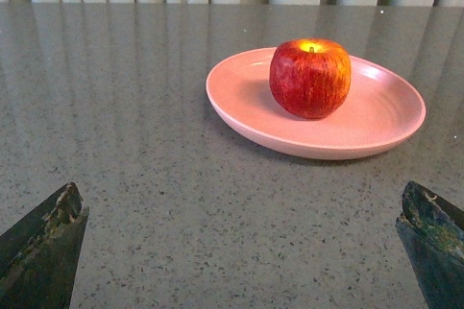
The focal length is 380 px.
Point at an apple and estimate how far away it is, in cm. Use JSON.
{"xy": [308, 77], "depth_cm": 31.3}
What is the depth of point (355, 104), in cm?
37.2
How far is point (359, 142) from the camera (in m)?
0.32
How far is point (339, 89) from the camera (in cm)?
32.1
